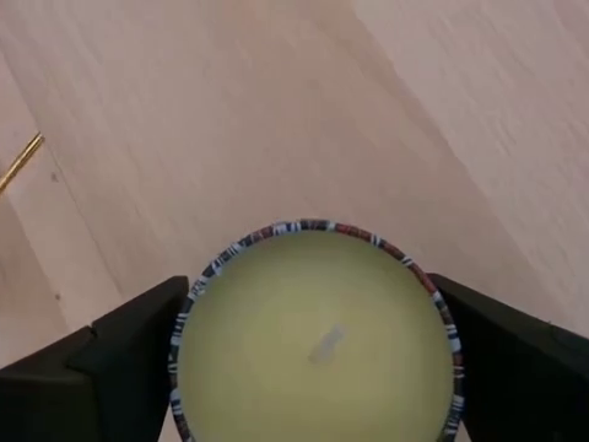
Identify whichever of point (384, 63) and the pale yellow-green candle at pixel (317, 338) lies farther from the camera. -> point (384, 63)
ok so point (106, 407) and point (533, 262), which one is further away from the camera in this shot -> point (533, 262)
Where along the depth axis is point (108, 298), counting from the camera? [centimetres] -> 24.8
What's nearer the camera in this picture, point (130, 246) or point (414, 310)? -> point (414, 310)
